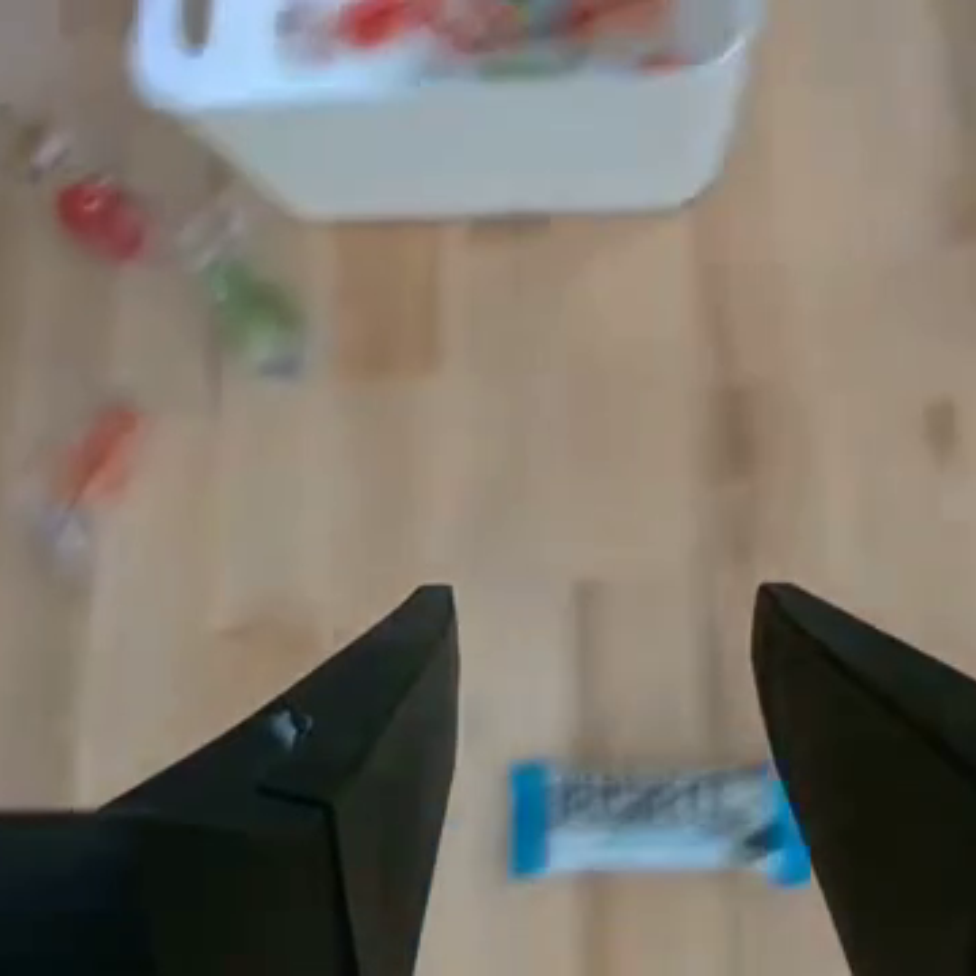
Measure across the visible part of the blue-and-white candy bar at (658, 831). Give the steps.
True size ≈ 2.8 cm
Edges: (658, 872), (659, 775)
Size in pixels = √((659 - 658)² + (872 - 775)²) = 97 px
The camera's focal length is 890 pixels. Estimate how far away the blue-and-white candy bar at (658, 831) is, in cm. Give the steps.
Depth = focal length × true size / size in pixels = 890 × 2.8 / 97 = 25.7 cm
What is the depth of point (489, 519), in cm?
30.7
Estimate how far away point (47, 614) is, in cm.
32.5
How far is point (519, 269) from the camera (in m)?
0.330
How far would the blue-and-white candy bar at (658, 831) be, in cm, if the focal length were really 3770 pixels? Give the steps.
Depth = focal length × true size / size in pixels = 3770 × 2.8 / 97 = 108.8 cm
